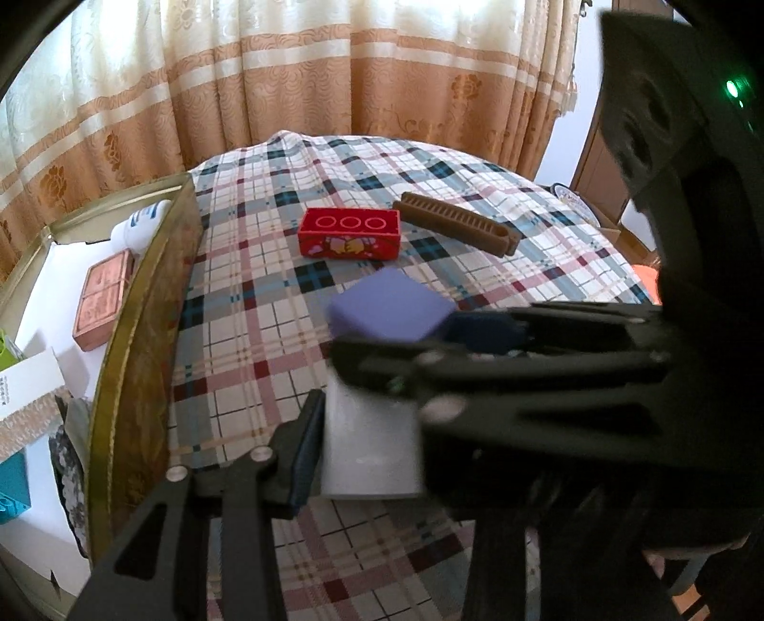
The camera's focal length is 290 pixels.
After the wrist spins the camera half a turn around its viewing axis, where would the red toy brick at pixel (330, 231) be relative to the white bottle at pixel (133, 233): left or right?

left

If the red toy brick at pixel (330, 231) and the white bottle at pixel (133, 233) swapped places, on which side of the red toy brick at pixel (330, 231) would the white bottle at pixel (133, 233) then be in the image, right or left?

right

